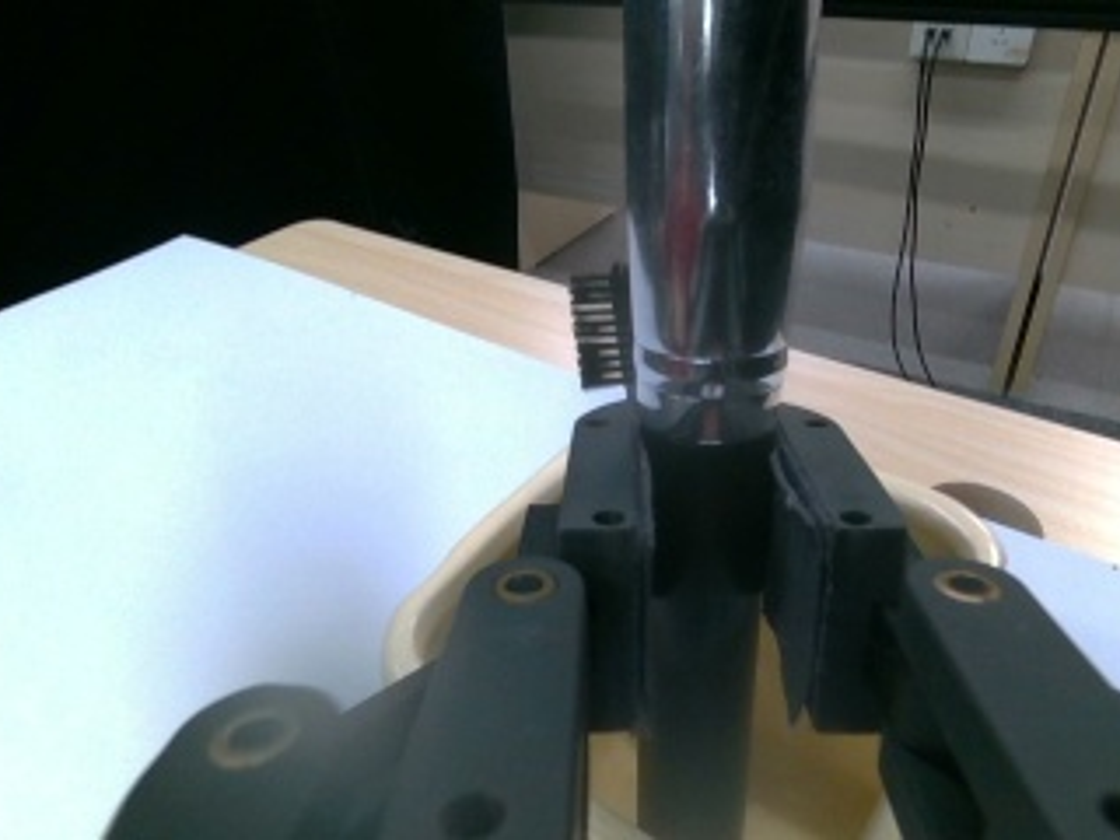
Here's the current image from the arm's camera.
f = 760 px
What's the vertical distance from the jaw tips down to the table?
5.1 inches

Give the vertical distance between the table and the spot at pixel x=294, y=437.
0.0 inches

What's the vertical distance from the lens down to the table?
7.9 inches

